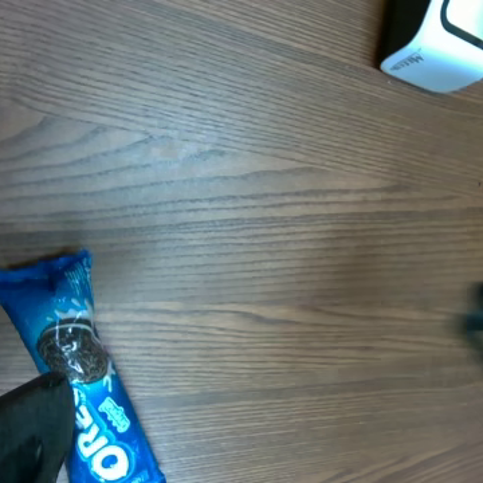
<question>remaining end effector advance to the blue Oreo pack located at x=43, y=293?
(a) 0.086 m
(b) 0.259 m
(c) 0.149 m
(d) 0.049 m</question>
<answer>c</answer>
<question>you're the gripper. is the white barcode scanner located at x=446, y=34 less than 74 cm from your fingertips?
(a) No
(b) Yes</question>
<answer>b</answer>
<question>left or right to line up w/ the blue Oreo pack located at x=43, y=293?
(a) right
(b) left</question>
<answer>b</answer>
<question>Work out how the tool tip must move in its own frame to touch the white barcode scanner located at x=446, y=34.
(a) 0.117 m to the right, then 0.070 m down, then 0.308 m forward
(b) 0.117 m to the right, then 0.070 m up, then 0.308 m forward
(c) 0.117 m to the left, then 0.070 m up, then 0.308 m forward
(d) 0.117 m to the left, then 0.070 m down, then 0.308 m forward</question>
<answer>b</answer>
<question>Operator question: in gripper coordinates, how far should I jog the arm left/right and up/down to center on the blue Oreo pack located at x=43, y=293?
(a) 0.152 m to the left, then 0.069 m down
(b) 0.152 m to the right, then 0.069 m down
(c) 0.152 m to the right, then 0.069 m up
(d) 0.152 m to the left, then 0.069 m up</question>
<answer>a</answer>
